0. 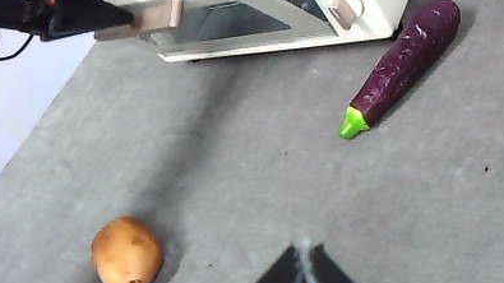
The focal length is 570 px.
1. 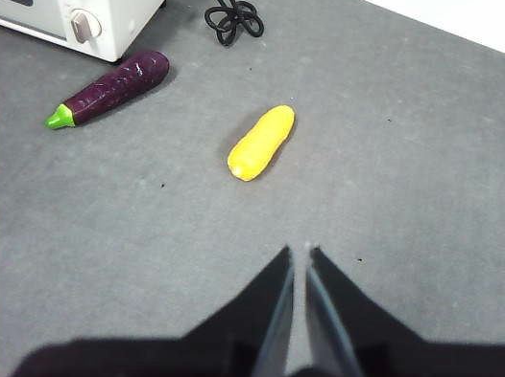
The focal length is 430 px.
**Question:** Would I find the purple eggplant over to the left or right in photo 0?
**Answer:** right

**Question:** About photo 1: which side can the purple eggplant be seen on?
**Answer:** left

